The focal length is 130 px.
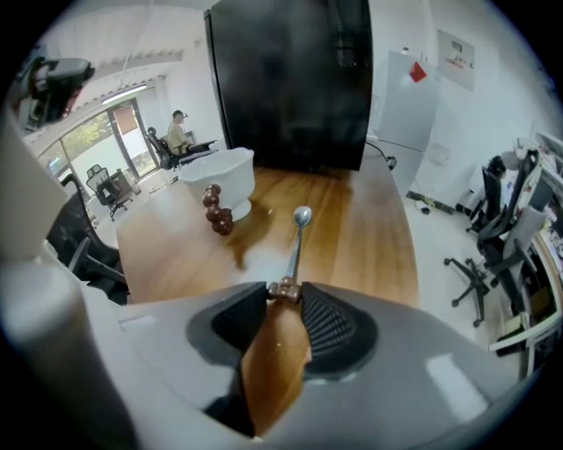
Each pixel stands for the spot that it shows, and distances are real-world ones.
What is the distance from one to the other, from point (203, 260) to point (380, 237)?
0.236 meters

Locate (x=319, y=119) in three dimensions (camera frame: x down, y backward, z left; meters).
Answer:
(-0.192, -0.210, -0.068)

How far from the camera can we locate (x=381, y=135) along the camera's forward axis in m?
0.912

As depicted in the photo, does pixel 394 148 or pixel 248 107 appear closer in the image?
pixel 248 107

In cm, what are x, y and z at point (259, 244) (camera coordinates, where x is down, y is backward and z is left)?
(3.2, -16.5, 3.1)

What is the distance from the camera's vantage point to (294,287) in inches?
4.06

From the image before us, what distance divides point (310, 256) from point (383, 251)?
95 millimetres

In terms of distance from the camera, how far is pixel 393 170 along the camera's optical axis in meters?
1.071

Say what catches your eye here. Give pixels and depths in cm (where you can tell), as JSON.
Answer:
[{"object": "wooden table", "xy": [369, 238], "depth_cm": 15.6}, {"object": "slim metal spoon", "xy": [297, 242]}]

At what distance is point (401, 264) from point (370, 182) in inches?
7.77

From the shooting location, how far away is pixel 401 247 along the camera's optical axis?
0.456ft

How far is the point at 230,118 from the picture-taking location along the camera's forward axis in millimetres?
280

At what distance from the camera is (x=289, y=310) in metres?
0.106

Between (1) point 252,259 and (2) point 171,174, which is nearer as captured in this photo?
(1) point 252,259

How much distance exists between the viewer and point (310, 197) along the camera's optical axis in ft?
0.757

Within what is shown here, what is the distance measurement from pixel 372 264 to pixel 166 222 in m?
0.346

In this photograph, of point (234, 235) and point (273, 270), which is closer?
point (273, 270)

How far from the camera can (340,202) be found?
0.213m
